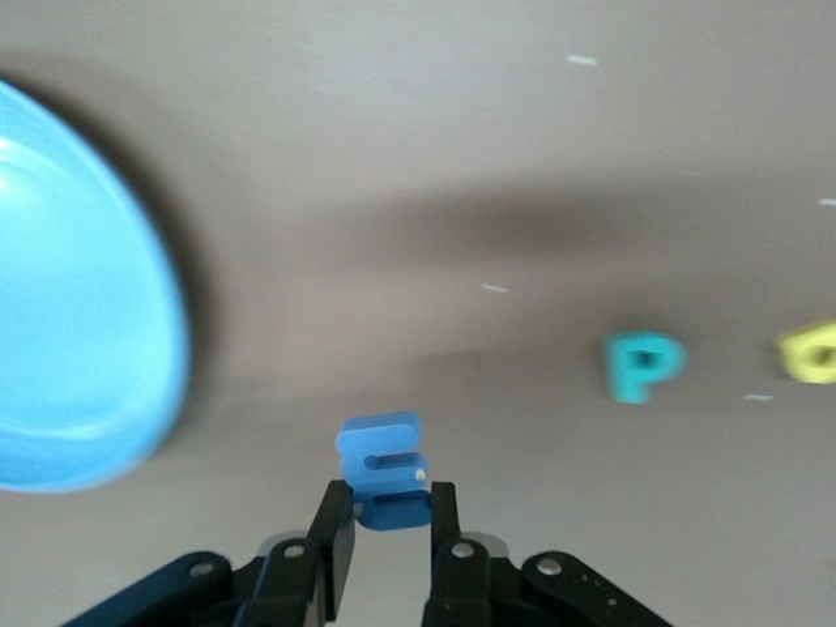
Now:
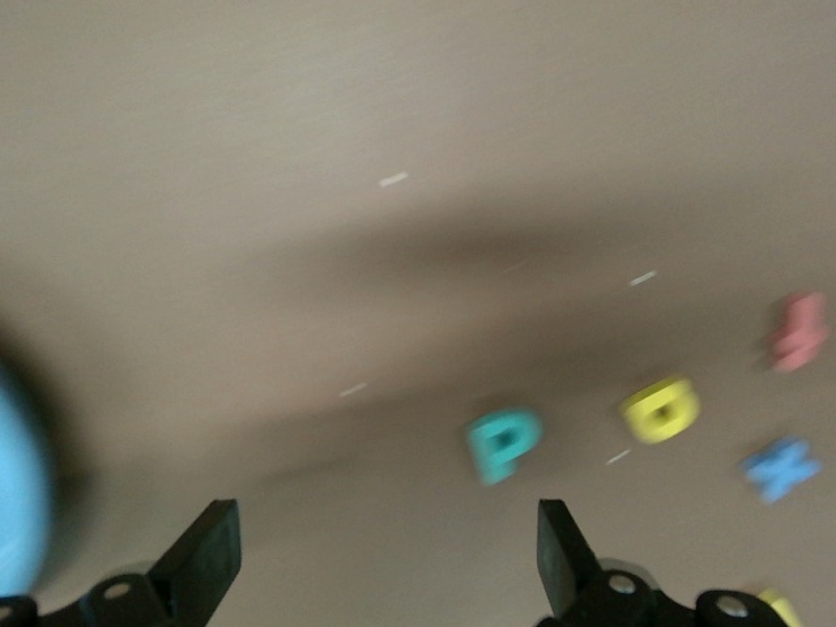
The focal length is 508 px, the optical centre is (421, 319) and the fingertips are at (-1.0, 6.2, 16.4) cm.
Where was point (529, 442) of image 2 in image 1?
[669, 365]
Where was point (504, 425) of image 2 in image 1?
[644, 344]
